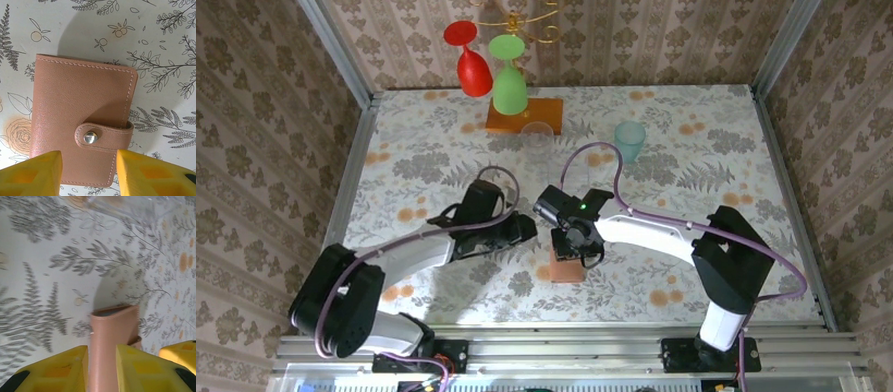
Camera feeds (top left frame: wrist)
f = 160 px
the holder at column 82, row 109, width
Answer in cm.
Somewhere near 7.8 centimeters.

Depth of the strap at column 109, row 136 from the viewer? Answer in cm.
11.7 centimeters.

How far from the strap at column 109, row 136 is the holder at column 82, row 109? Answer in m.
Best guess: 0.027 meters.

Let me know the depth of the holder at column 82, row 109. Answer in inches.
4.6 inches, roughly.

